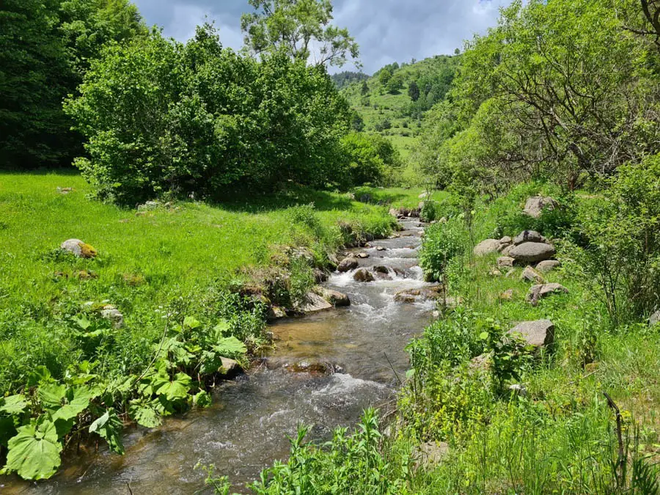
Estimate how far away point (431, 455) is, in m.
4.15
